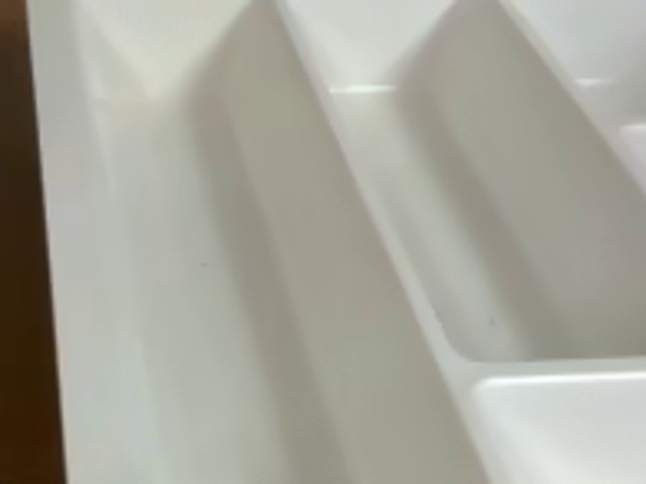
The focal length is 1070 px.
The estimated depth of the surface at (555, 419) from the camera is 281 millimeters.
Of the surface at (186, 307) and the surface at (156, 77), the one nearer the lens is the surface at (186, 307).
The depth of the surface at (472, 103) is 428 millimeters.
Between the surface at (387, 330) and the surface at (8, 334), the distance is 115 millimeters.
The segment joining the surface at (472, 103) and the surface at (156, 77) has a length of 119 millimeters.
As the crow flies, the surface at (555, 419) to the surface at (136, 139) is 196 millimeters.
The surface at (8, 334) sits 322 millimeters from the camera.
